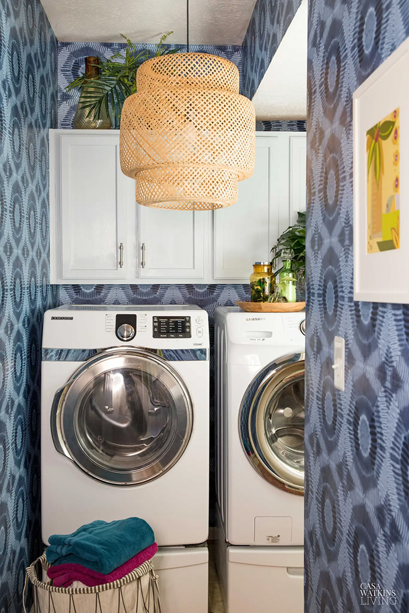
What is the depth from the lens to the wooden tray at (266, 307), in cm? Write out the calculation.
Opposite edges: (238, 306), (305, 306)
Real size across the line of sight ≈ 30.2 cm
Apparent size = 305 - 238 = 67 px
Focal length ≈ 500 px
Depth = focal length × real size / apparent size = 500 × 30.2 / 67 = 225.4 cm
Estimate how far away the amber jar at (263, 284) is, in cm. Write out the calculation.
Opposite edges: (262, 262), (262, 302)
Real size across the line of sight ≈ 19.1 cm
Apparent size = 302 - 262 = 40 px
Depth = focal length × real size / apparent size = 500 × 19.1 / 40 = 238.8 cm
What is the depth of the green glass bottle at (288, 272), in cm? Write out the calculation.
Opposite edges: (287, 248), (288, 302)
Real size across the line of sight ≈ 25.1 cm
Apparent size = √((288 - 287)² + (302 - 248)²) = 54 px
Depth = focal length × real size / apparent size = 500 × 25.1 / 54 = 232.4 cm
